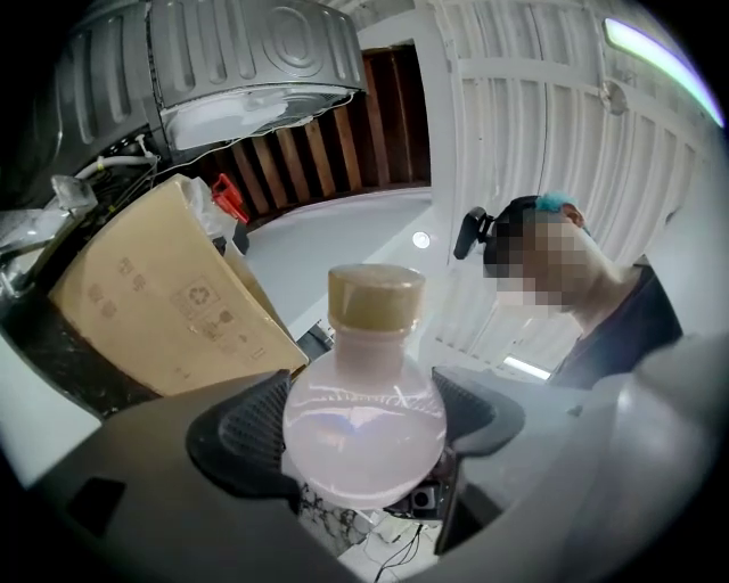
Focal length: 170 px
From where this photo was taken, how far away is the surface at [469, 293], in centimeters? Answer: 200.8cm
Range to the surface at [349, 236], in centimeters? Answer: 116.9cm
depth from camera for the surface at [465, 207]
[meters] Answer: 1.317m
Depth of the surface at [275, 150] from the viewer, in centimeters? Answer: 131.8cm
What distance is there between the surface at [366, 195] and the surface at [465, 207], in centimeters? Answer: 112.8cm
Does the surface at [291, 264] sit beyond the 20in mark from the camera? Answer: Yes
